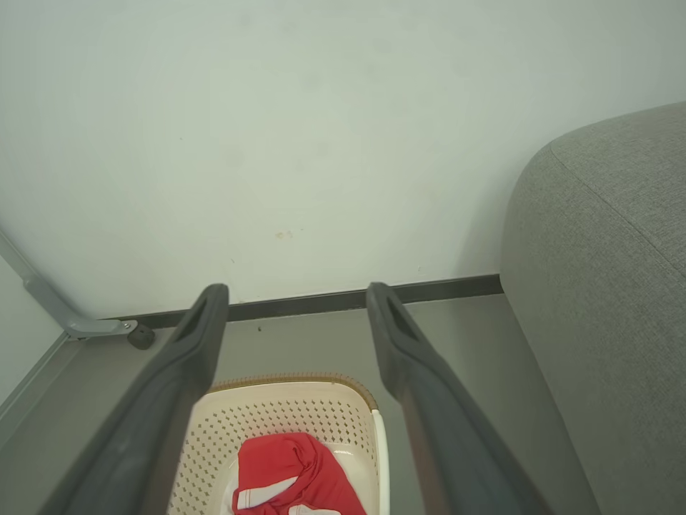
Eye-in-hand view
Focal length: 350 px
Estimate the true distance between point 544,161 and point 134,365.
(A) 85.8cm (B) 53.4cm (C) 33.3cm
(A) 85.8cm
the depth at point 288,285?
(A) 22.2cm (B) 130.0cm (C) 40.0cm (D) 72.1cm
(D) 72.1cm
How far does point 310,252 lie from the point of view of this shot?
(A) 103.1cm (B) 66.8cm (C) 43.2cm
(B) 66.8cm
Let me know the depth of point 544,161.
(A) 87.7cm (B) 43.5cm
(B) 43.5cm
